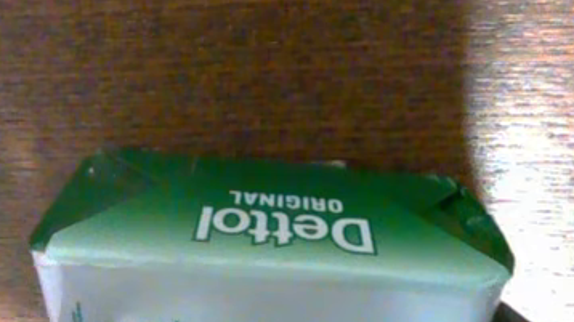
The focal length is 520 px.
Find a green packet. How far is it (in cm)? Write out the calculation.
Location: (271, 290)
Endpoints: (42, 290), (501, 290)
Size in pixels = 501 - 42 = 459 px
True size ≈ 5.2 cm
Distance from the camera = focal length × true size / size in pixels = 520 × 5.2 / 459 = 5.9 cm
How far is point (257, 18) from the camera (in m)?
0.070
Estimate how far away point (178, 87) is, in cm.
7.4
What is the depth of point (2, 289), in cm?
9.2
